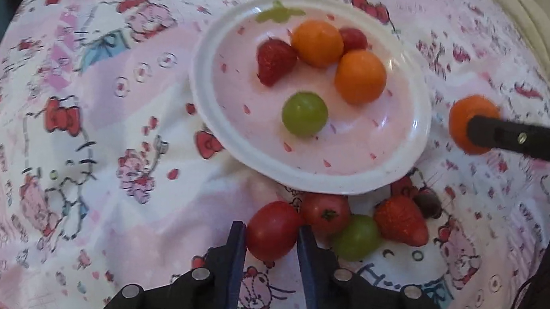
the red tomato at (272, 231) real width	33 mm
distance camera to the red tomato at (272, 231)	115 mm
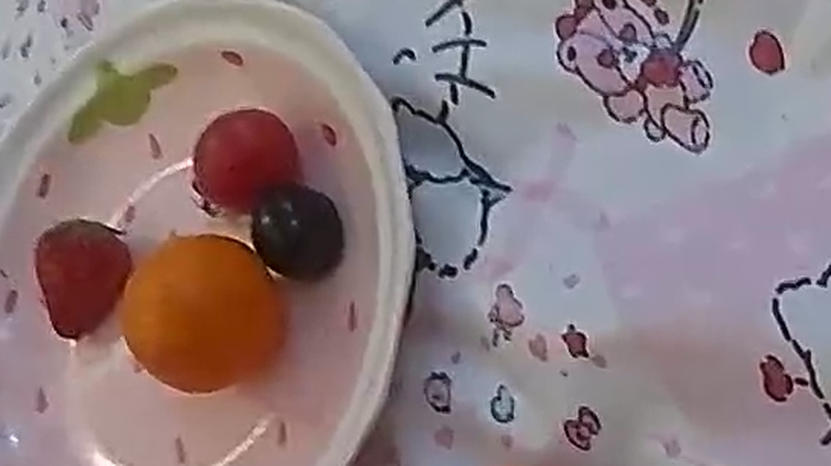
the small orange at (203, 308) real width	43 mm
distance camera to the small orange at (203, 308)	244 mm
